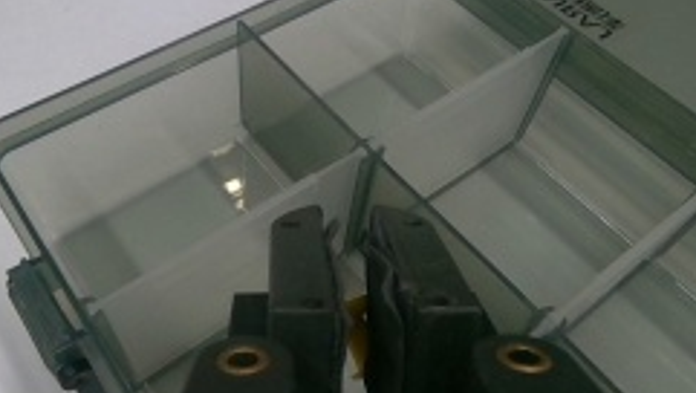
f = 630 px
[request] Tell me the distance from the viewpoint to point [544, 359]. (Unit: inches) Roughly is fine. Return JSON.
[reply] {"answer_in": 3}
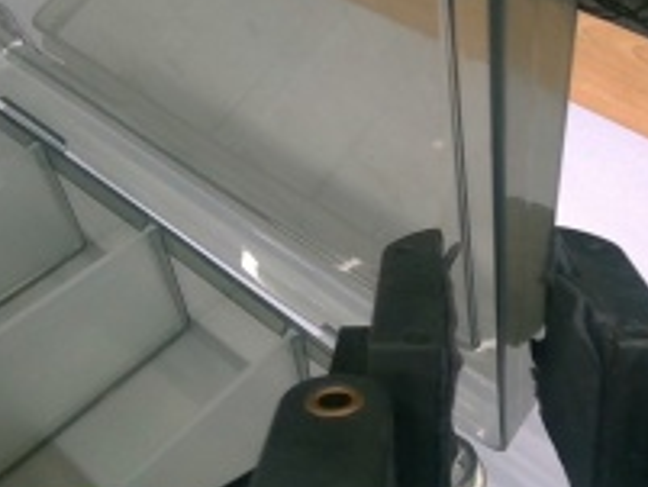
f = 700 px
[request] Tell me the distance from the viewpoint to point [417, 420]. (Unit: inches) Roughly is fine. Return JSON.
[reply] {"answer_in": 3}
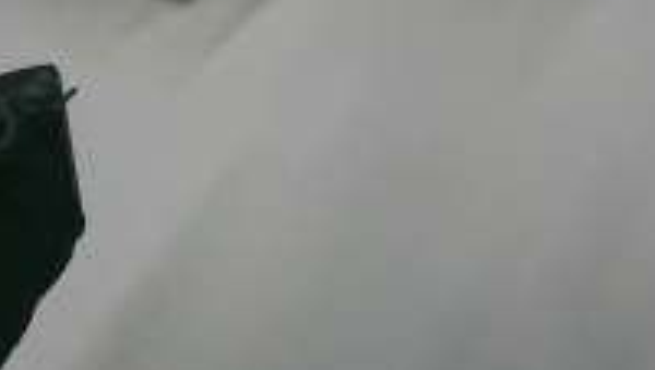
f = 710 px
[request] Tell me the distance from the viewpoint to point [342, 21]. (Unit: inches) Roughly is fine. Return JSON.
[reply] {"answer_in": 8}
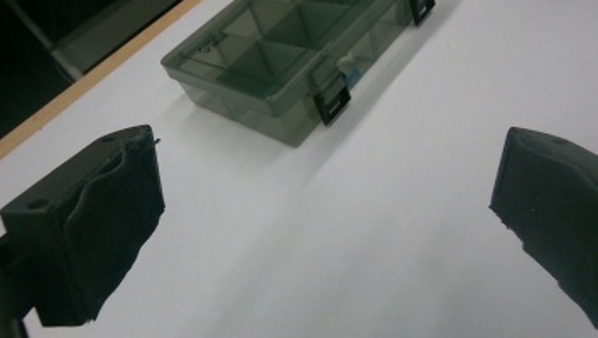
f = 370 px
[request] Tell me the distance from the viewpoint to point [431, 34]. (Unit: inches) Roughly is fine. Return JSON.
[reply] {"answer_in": 11}
